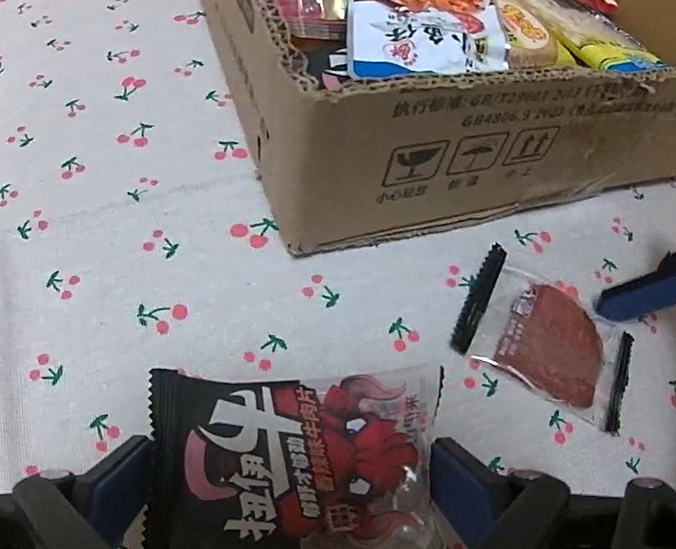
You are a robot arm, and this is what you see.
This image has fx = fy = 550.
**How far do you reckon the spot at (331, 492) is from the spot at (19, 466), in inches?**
Roughly 3.9 inches.

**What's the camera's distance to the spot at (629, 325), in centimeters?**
Roughly 20.7 centimeters.

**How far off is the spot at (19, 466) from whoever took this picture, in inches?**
Roughly 5.6 inches.

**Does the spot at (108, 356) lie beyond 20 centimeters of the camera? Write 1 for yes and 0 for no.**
0

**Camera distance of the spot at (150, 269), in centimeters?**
Roughly 18.7 centimeters.

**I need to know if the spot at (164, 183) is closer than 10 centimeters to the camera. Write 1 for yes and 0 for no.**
0

